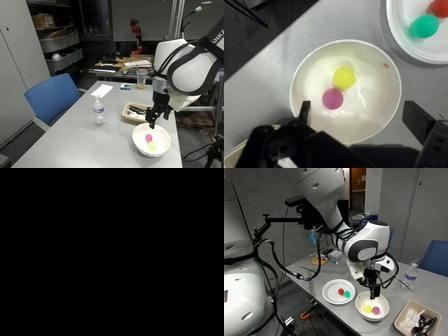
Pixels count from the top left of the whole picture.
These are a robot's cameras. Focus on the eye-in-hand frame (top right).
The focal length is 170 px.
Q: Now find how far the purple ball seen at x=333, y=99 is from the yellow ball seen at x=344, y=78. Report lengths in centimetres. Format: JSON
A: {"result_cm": 4.6}
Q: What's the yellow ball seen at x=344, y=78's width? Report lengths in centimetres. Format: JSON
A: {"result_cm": 4.0}
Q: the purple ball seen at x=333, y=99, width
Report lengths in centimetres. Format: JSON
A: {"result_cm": 3.9}
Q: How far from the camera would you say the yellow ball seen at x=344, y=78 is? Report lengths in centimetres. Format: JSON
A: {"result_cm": 29.2}
